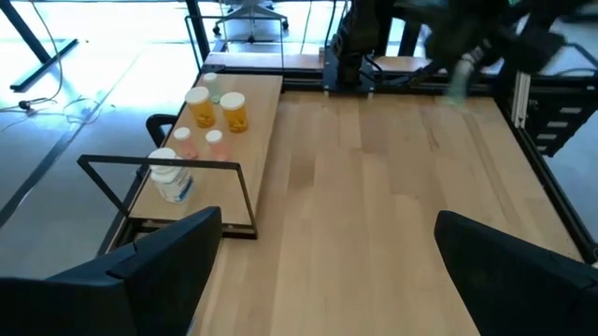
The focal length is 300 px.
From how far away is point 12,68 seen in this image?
2.289m

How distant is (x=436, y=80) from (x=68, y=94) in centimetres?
242.3

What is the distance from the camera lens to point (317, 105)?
2.335 ft

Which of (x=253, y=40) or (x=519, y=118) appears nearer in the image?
(x=519, y=118)

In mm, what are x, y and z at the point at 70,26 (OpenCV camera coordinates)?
(-2152, -1343, 2781)

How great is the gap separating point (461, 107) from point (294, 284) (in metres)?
0.560

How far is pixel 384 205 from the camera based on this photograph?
0.530m

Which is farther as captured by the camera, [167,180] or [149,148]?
[149,148]

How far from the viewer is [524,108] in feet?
2.129

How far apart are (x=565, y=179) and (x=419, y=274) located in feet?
5.276

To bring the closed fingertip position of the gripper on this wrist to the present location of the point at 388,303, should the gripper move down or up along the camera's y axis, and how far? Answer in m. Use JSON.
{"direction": "down", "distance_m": 0.169}

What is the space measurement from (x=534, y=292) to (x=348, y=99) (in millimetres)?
694

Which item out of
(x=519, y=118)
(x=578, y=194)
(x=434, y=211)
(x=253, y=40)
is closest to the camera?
(x=434, y=211)

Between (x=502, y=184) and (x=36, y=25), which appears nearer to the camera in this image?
(x=502, y=184)

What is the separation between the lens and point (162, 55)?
244.3cm

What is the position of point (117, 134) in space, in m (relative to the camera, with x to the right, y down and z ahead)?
(-1.134, -0.221, 1.843)

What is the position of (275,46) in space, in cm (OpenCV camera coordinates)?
(-20.9, -97.7, 236.4)

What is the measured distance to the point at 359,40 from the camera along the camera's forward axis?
0.624 meters

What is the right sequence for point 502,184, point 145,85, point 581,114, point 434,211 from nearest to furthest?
point 434,211, point 502,184, point 581,114, point 145,85

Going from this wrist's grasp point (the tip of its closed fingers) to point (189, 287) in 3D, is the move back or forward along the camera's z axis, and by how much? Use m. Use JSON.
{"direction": "back", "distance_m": 0.026}

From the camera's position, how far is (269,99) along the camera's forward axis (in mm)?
656

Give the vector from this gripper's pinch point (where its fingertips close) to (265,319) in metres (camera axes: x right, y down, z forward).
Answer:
(-0.059, 0.186, 0.303)

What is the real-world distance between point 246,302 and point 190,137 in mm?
279

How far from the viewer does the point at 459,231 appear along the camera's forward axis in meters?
0.091

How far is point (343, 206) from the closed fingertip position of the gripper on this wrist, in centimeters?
42.7

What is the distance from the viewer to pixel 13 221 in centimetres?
145.8

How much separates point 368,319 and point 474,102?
575 millimetres
